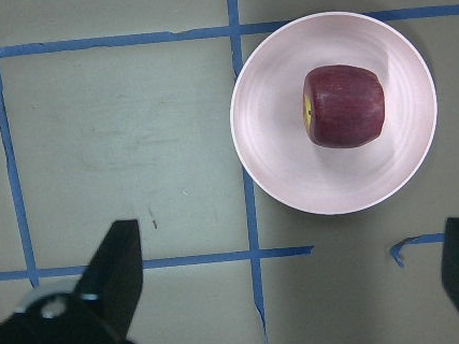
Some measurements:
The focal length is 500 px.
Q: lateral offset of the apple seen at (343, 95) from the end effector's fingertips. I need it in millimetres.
right: 57

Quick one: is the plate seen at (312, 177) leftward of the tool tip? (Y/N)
N.

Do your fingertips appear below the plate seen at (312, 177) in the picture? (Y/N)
Y.

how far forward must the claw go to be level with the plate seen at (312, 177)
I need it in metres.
0.341

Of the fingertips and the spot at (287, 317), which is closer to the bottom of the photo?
The spot at (287, 317).

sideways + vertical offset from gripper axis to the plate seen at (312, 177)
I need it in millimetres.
right: 39, down: 104

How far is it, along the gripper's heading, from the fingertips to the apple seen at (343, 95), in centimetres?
27.1

